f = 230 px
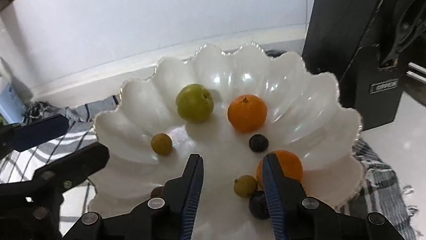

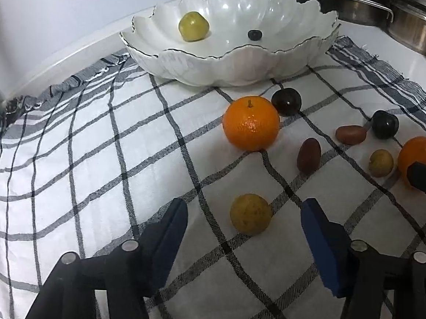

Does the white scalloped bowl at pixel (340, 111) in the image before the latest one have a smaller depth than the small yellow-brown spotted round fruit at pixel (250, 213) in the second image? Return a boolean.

False

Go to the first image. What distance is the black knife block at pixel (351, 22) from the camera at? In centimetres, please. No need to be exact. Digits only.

19

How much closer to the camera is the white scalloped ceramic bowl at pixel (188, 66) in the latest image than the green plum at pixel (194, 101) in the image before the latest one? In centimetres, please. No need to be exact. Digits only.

9

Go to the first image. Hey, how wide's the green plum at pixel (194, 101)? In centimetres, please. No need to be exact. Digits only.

5

